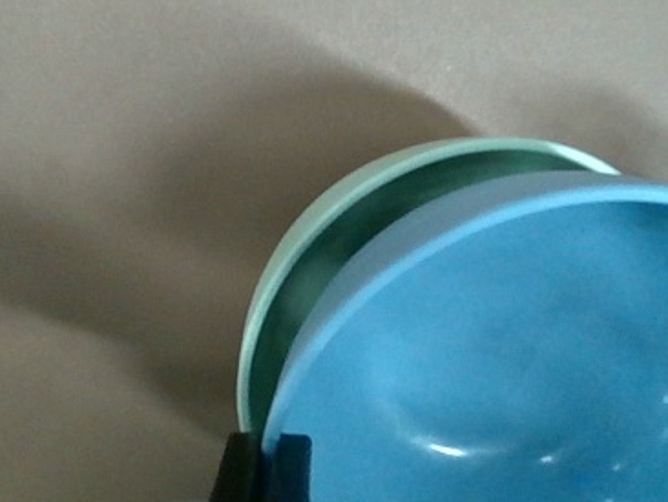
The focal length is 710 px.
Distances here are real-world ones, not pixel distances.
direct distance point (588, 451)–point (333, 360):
81 mm
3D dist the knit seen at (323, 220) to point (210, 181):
Not found
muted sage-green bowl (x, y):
(325, 254)
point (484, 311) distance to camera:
193 mm
